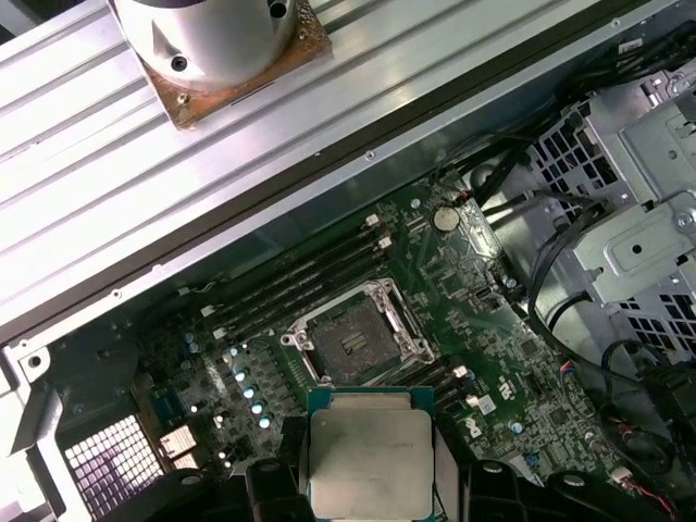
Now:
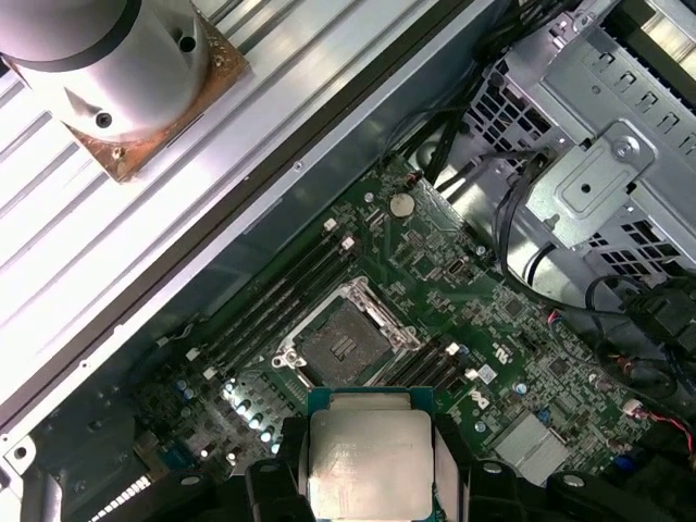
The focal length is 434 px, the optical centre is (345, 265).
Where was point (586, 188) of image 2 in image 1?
[637, 249]
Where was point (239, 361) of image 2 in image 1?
[250, 329]
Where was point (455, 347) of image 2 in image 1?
[463, 370]
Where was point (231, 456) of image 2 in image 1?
[218, 418]
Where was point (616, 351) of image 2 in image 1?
[618, 416]
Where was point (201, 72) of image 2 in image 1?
[283, 41]
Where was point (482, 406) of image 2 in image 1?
[473, 434]
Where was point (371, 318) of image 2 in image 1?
[388, 321]
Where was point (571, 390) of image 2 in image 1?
[564, 443]
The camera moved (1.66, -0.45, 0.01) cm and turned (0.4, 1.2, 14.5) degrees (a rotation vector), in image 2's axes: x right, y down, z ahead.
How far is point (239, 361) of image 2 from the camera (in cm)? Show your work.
In image 1: (250, 329)
Lens distortion: small
Corrected for the turn = (250, 329) rotated by (-0.4, -1.2, -14.5) degrees = (260, 355)
Disparity in x = 260 − 239 = 21 px
Pixels from centre = 260 − 345 = -85 px
Depth = (focal length × move right − pixels from centre × move ahead) ÷ disparity = (434 × 1.66 − (-85) × 0.01) ÷ 21 = (720.44 − (-0.85)) ÷ 21 = 721.29 ÷ 21 = 34.3 cm
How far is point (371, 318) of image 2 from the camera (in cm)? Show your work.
In image 1: (388, 321)
Lens distortion: small
Corrected for the turn = (388, 321) rotated by (-0.4, -1.2, -14.5) degrees = (392, 313)
Disparity in x = 392 − 371 = 21 px
Pixels from centre = 392 − 345 = 47 px
Depth = (focal length × move right − pixels from centre × move ahead) ÷ disparity = (434 × 1.66 − 47 × 0.01) ÷ 21 = (720.44 − 0.47) ÷ 21 = 719.97 ÷ 21 = 34.3 cm
